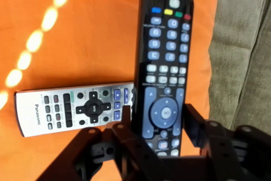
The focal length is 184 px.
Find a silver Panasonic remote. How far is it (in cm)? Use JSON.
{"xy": [30, 113], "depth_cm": 18.7}
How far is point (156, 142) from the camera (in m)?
0.152
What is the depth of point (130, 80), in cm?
21.9
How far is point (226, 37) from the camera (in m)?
0.462
